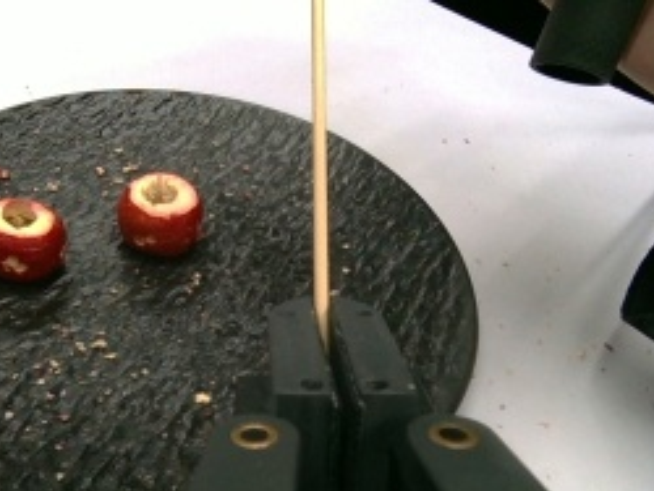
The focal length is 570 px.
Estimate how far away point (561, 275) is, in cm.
25.8
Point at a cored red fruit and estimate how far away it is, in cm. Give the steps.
Location: (17, 228)
Endpoints: (18, 199), (18, 280)
Span in the image = 280 − 199 = 81 px
Physical span ≈ 2.8 cm
Depth = focal length × physical span / span in the image = 570 × 2.8 / 81 = 19.7 cm
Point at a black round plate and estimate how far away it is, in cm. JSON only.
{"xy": [48, 387], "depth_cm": 16.1}
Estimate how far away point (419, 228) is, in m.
0.229
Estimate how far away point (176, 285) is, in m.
0.202
